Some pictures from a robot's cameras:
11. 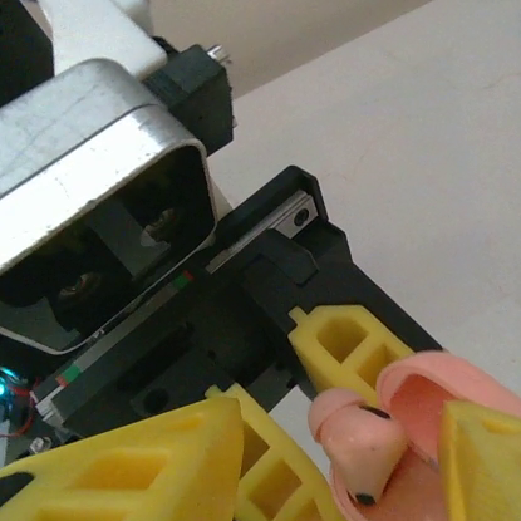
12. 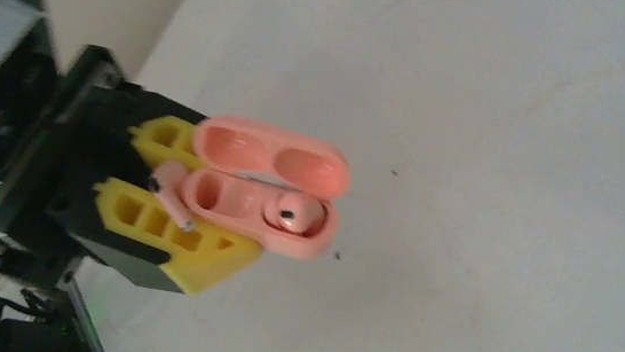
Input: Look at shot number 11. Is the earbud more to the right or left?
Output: right
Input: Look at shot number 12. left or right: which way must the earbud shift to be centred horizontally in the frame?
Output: right
